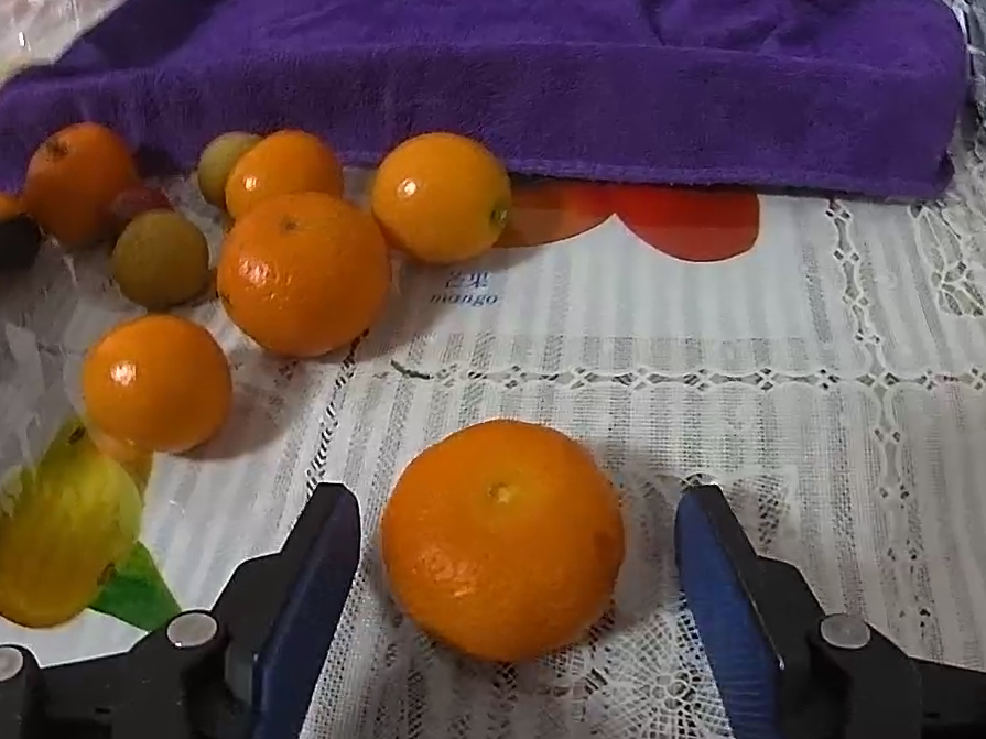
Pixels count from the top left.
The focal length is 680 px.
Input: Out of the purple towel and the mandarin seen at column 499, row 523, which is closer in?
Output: mandarin
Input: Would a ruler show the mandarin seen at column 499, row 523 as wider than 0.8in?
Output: yes
